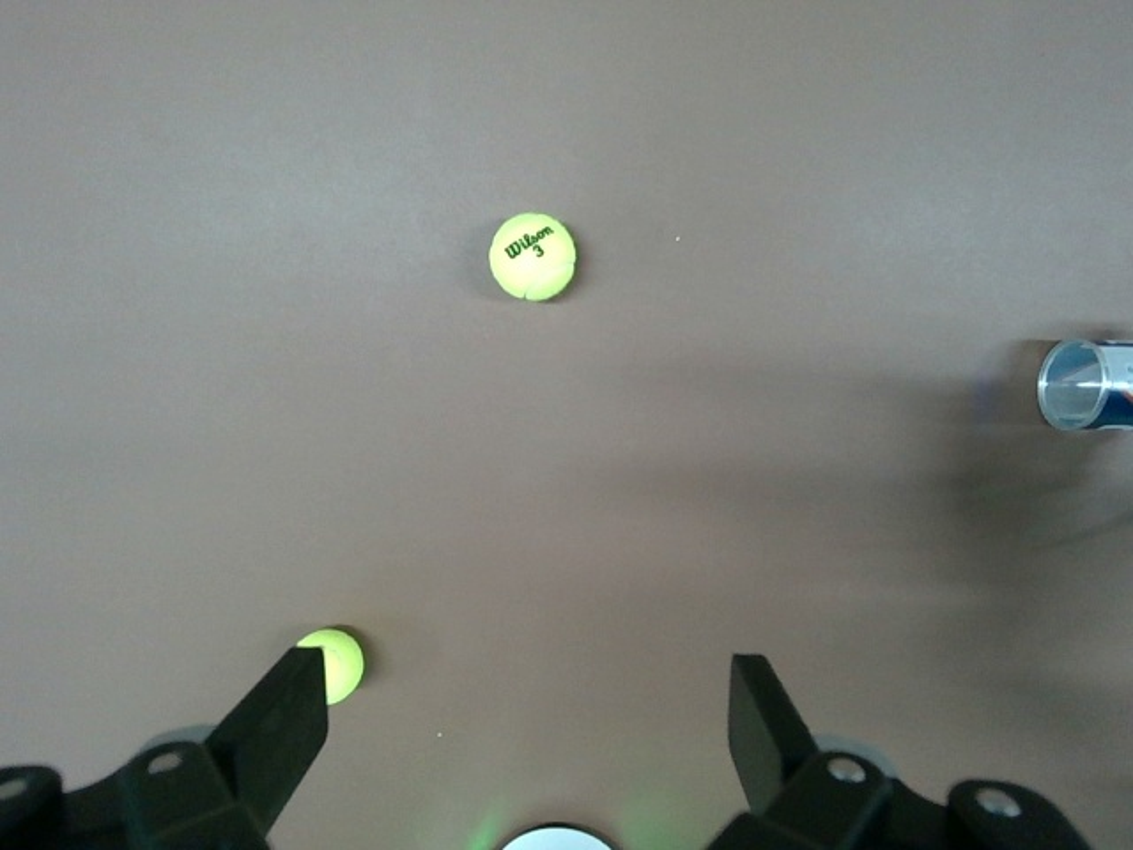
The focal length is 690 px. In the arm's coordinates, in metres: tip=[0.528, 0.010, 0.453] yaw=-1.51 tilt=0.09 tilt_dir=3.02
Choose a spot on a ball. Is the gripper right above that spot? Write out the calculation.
Ball: pixel (533, 255)
Going straight down, the gripper lands at: (569, 410)
Error right in the picture ≈ -0.023 m
Error up in the picture ≈ 0.131 m
Picture right, in the arm's axes = (cos(yaw), sin(yaw)) = (cos(-1.51), sin(-1.51)) = (0.061, -0.998)
Picture up, in the arm's axes = (-sin(yaw), cos(yaw)) = (0.998, 0.061)
Move = error right × picture right + error up × picture up = -0.023 × (0.061, -0.998) + 0.131 × (0.998, 0.061) = (0.129, 0.031) m
Goal = tip + move = (0.528, 0.010) + (0.129, 0.031) = (0.657, 0.041) m
Distance to move = √(0.129² + 0.031²) = 0.133 m
Lined up (within 0.02 m)? 0.133 ≥ 0.02, so no
